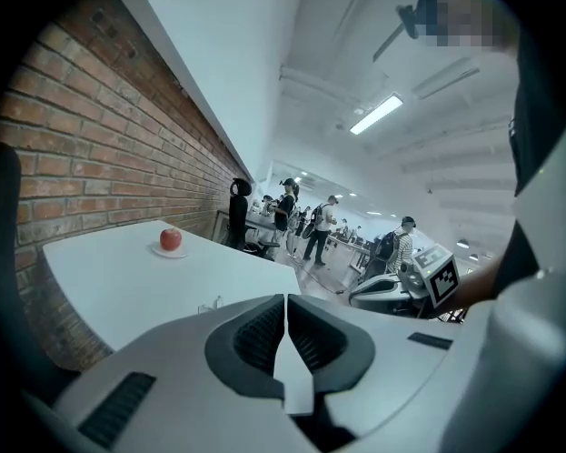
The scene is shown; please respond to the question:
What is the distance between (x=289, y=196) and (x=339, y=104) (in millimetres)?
1742

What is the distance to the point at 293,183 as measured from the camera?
2.23 m

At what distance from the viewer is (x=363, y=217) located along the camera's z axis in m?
4.18

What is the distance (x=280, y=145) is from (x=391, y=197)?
3638 millimetres

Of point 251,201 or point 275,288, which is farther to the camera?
point 251,201

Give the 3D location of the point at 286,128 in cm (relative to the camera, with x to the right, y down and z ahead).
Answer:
(8.5, -237.0, 290.8)

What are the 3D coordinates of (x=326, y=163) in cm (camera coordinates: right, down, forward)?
(110.3, -160.4, 320.6)

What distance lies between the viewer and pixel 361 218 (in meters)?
4.20

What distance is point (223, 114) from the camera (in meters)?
0.72

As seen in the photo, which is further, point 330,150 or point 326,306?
point 330,150

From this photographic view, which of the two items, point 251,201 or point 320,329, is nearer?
point 320,329

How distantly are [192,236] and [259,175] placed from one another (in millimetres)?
2866

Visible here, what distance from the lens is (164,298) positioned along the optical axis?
0.789ft

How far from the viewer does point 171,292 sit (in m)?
0.27

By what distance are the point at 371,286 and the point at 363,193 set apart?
4.05m

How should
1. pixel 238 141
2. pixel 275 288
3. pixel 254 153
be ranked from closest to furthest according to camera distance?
pixel 275 288 → pixel 238 141 → pixel 254 153

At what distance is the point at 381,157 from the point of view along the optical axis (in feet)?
10.53

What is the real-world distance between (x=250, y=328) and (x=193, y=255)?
0.53m

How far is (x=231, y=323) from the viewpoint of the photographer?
0.06 meters

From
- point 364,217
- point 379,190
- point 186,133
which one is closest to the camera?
point 186,133

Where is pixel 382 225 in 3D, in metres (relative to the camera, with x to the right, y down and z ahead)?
(3.367, -0.045, 4.074)

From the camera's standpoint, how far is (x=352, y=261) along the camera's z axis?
3.98 metres

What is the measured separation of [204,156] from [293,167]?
259.8cm
